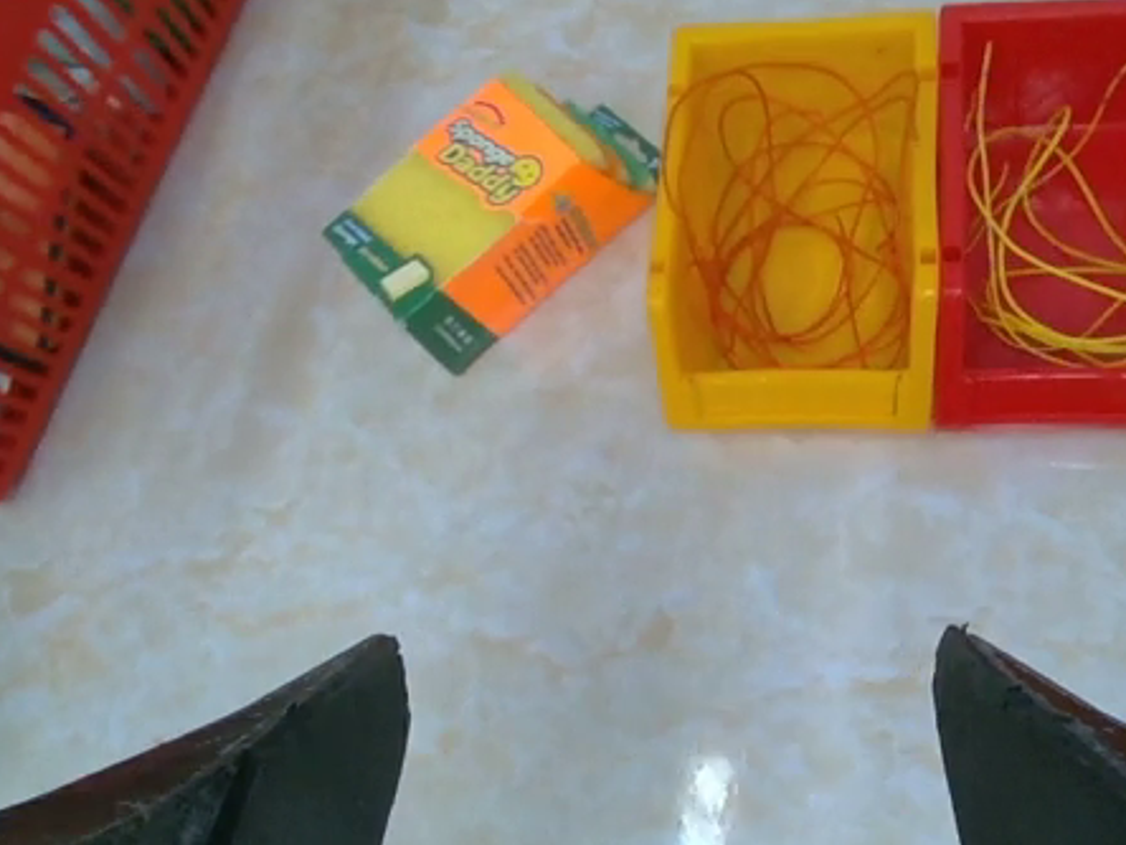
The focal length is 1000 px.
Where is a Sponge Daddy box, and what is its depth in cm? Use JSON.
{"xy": [521, 181], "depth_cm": 46.4}
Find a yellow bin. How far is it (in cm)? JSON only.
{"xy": [724, 384], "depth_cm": 44.2}
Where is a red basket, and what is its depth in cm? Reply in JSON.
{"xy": [57, 34], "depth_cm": 49.2}
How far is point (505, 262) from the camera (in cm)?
47.4
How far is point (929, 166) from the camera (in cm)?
41.7
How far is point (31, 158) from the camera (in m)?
0.499
